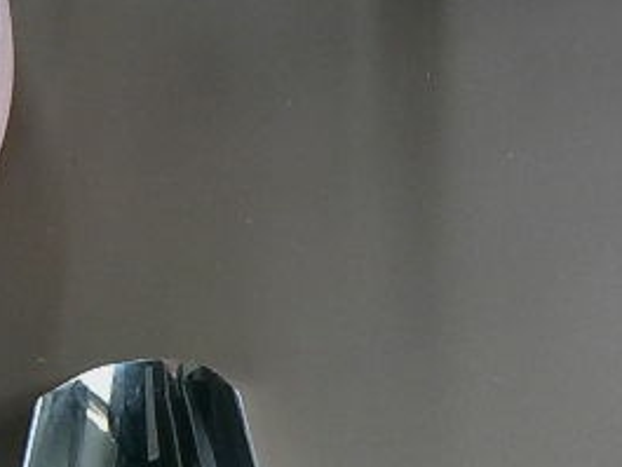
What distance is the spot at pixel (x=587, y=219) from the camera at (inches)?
15.2 in.
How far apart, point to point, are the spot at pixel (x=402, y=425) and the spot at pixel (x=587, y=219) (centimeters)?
9.9 cm.
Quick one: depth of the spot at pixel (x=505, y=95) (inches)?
15.5 in.
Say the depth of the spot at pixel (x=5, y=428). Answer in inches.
15.1 in.
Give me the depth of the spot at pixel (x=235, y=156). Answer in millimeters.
394 mm.
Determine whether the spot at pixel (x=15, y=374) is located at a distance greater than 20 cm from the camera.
Yes.
